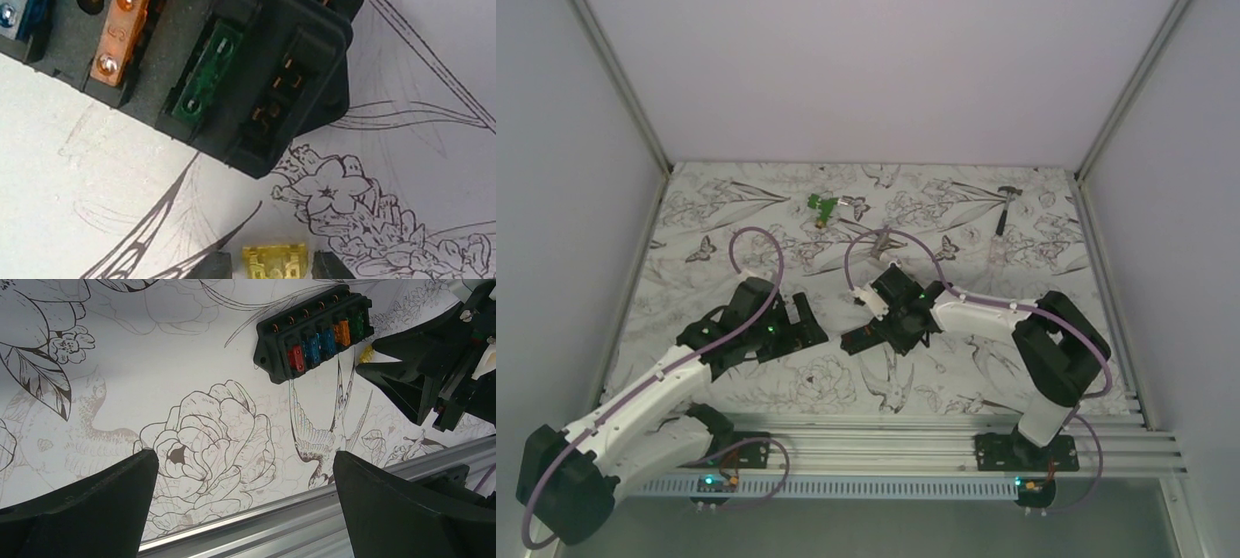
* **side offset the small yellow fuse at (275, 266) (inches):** 0.2 right
